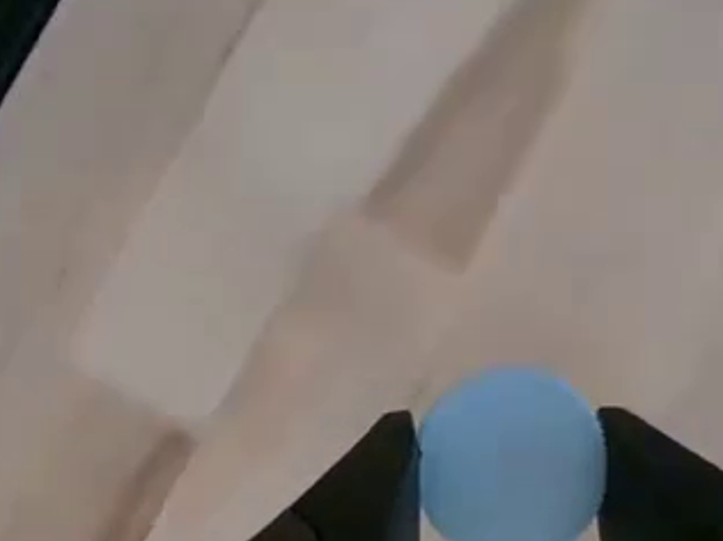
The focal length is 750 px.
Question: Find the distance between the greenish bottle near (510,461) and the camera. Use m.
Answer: 0.094 meters

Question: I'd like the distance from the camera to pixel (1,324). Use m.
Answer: 0.207 meters

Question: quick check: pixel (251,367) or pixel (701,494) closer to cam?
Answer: Pixel (701,494)

